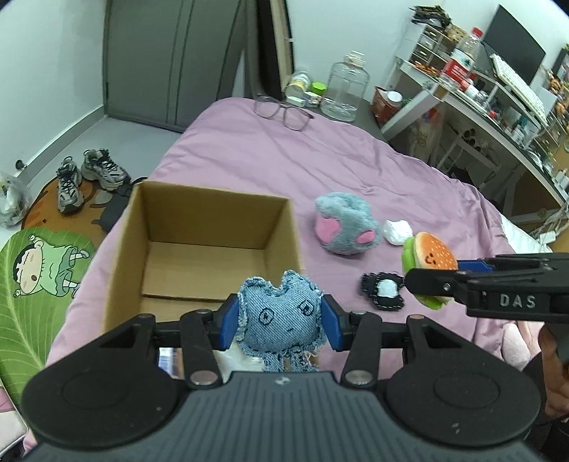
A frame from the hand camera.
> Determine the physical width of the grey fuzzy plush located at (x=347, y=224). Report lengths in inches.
Approx. 3.5 inches
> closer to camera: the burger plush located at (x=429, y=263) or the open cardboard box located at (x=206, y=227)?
The burger plush
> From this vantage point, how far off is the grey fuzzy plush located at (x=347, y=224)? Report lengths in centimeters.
Approx. 32.8 centimeters
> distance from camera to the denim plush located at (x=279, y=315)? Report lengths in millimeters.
Approx. 136 millimeters
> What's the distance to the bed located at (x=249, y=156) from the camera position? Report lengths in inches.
Approx. 17.4 inches
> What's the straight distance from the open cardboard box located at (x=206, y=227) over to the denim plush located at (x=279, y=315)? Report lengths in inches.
Approx. 6.9 inches
